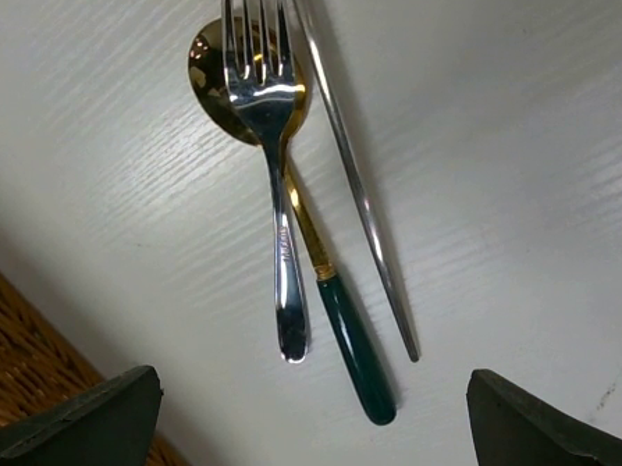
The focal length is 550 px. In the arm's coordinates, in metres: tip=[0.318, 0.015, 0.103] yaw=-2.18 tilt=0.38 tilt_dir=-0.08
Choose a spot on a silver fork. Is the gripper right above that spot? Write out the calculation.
Silver fork: pixel (262, 89)
Going straight down, the gripper lands at: (363, 243)
Error right in the picture ≈ -0.035 m
Error up in the picture ≈ 0.062 m
Picture right, in the arm's axes = (cos(yaw), sin(yaw)) = (cos(-2.18), sin(-2.18)) = (-0.572, -0.820)
Picture up, in the arm's axes = (-sin(yaw), cos(yaw)) = (0.820, -0.572)
Move = error right * picture right + error up * picture up = -0.035 * (-0.572, -0.820) + 0.062 * (0.820, -0.572) = (0.071, -0.007) m
New position = tip + move = (0.318, 0.015) + (0.071, -0.007) = (0.389, 0.008) m
Length of the move = sqrt(0.071^2 + (-0.007)^2) = 0.071 m
Lined up (within 0.02 m)? 0.071 >= 0.02, so no
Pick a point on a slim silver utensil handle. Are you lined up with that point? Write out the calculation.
Slim silver utensil handle: pixel (287, 277)
Going straight down, the gripper lands at: (363, 243)
Error right in the picture ≈ -0.032 m
Error up in the picture ≈ -0.016 m
Picture right, in the arm's axes = (cos(yaw), sin(yaw)) = (cos(-2.18), sin(-2.18)) = (-0.572, -0.820)
Picture up, in the arm's axes = (-sin(yaw), cos(yaw)) = (0.820, -0.572)
Move = error right * picture right + error up * picture up = -0.032 * (-0.572, -0.820) + (-0.016) * (0.820, -0.572) = (0.005, 0.035) m
New position = tip + move = (0.318, 0.015) + (0.005, 0.035) = (0.323, 0.050) m
Length of the move = sqrt(0.005^2 + 0.035^2) = 0.035 m
Lined up (within 0.02 m)? 0.035 >= 0.02, so no
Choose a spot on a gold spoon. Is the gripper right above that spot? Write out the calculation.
Gold spoon: pixel (203, 59)
Going straight down, the gripper lands at: (363, 243)
Error right in the picture ≈ -0.056 m
Error up in the picture ≈ 0.071 m
Picture right, in the arm's axes = (cos(yaw), sin(yaw)) = (cos(-2.18), sin(-2.18)) = (-0.572, -0.820)
Picture up, in the arm's axes = (-sin(yaw), cos(yaw)) = (0.820, -0.572)
Move = error right * picture right + error up * picture up = -0.056 * (-0.572, -0.820) + 0.071 * (0.820, -0.572) = (0.090, 0.005) m
New position = tip + move = (0.318, 0.015) + (0.090, 0.005) = (0.408, 0.020) m
Length of the move = sqrt(0.090^2 + 0.005^2) = 0.090 m
Lined up (within 0.02 m)? 0.090 >= 0.02, so no
